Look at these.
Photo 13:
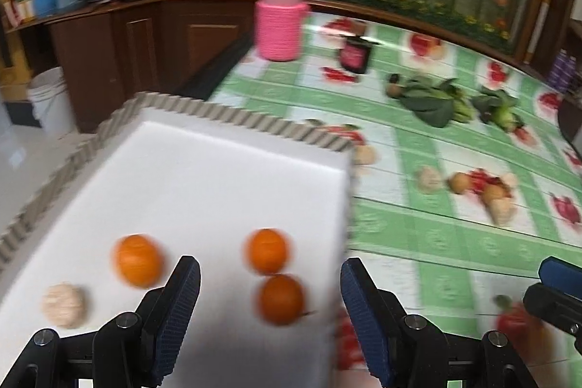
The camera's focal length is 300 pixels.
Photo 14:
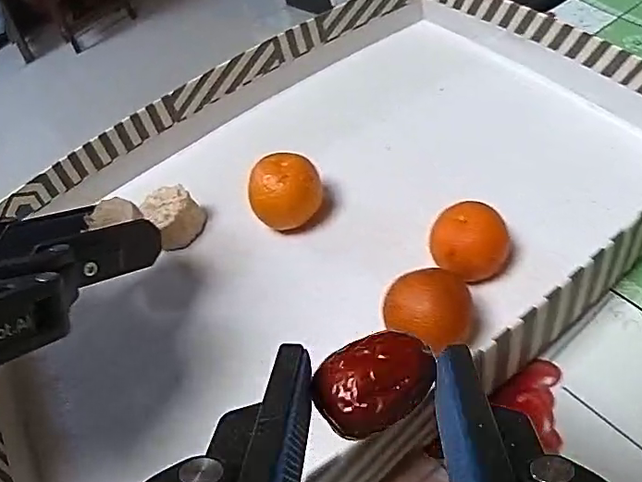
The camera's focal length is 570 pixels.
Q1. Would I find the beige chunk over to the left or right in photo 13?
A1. left

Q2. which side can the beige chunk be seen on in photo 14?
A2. left

